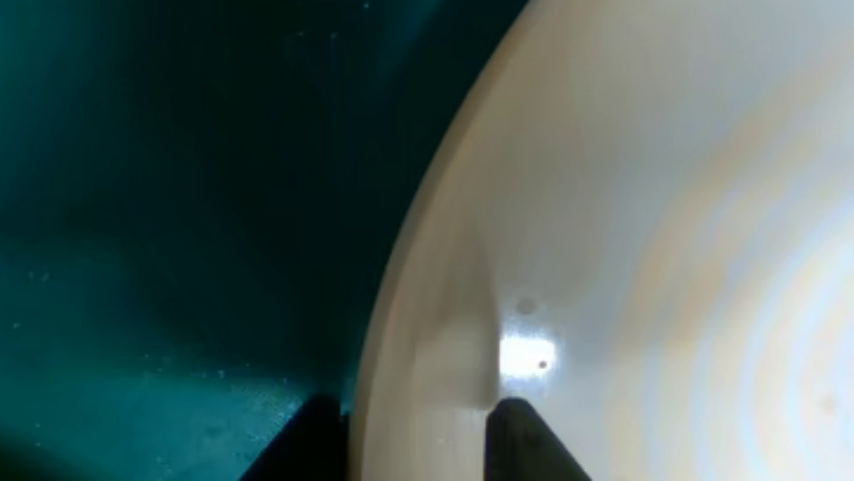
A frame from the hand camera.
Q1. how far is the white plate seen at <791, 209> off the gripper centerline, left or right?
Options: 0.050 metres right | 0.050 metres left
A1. 0.050 metres right

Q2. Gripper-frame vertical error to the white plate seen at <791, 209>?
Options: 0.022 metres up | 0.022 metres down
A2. 0.022 metres up

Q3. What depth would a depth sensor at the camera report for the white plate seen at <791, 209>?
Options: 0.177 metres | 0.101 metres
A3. 0.101 metres

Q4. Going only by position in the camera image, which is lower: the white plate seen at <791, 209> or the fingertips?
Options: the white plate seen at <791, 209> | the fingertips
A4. the fingertips

